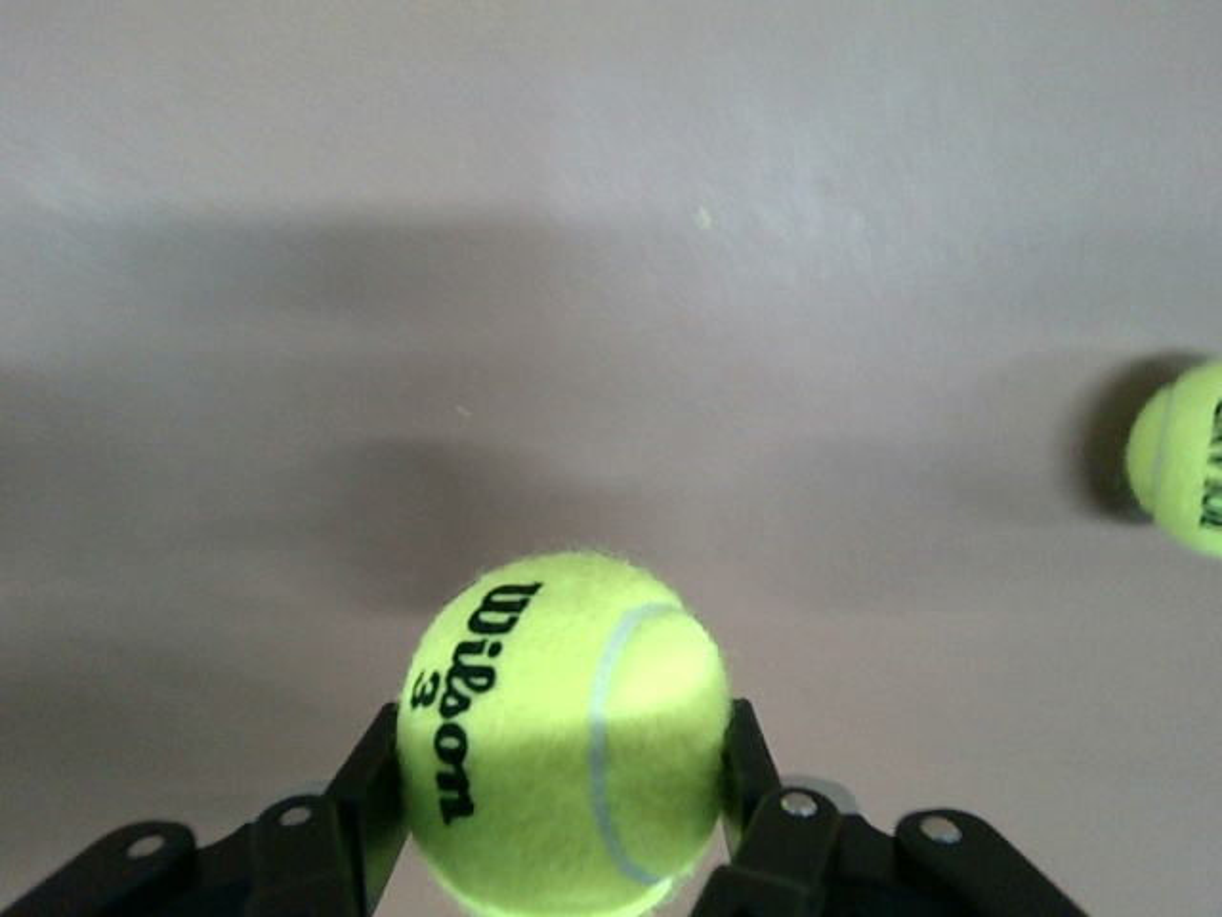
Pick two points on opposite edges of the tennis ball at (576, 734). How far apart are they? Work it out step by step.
Real size ~ 5.9 cm
Opposite edges: (398, 734), (724, 734)
Size in the image = 724 - 398 = 326 px
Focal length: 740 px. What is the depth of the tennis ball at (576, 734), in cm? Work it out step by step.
Distance = focal length * real size / size in the image = 740 * 5.9 / 326 = 13.4 cm
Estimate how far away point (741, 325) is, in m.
0.262
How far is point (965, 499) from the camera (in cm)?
28.5
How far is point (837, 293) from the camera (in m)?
0.260
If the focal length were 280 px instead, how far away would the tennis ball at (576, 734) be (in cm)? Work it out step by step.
Distance = focal length * real size / size in the image = 280 * 5.9 / 326 = 5.1 cm
